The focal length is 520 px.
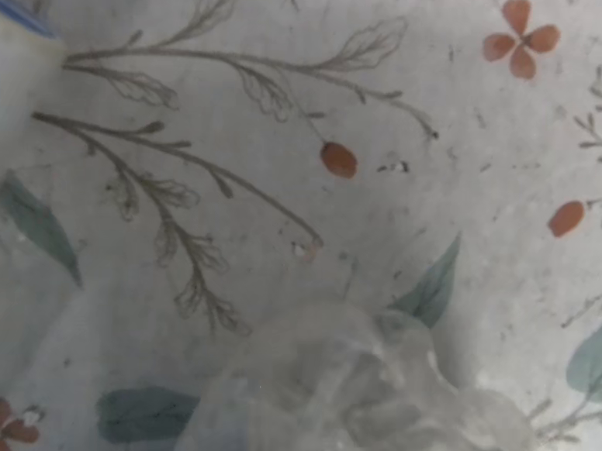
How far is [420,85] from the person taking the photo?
0.104 m

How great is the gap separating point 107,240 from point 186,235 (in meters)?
0.016

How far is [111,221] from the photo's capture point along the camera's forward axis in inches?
4.18

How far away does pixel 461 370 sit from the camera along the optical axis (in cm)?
11.6

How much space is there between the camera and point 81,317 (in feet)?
0.360

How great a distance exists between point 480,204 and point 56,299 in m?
0.090

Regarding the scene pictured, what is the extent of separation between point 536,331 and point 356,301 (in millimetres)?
40

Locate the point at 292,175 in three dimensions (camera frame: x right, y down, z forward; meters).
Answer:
(-0.002, -0.010, 0.106)

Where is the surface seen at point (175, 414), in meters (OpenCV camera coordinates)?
(-0.027, 0.038, 0.115)

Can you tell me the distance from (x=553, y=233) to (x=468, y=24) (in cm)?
4.5

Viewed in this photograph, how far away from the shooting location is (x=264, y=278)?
0.110 m

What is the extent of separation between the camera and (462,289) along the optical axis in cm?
11.3

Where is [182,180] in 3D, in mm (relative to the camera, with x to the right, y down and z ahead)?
(-24, -9, 105)

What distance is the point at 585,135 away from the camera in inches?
4.22

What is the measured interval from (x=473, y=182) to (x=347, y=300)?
35mm

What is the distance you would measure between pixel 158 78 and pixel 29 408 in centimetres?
7.1

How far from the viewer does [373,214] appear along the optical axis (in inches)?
4.27

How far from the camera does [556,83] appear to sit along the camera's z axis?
105mm
